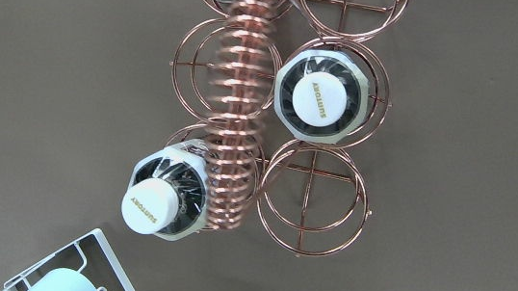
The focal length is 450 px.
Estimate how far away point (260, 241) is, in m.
0.46
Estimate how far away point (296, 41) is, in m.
0.45
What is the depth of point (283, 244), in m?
0.45
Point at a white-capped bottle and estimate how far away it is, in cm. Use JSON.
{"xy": [164, 201], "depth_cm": 29.4}
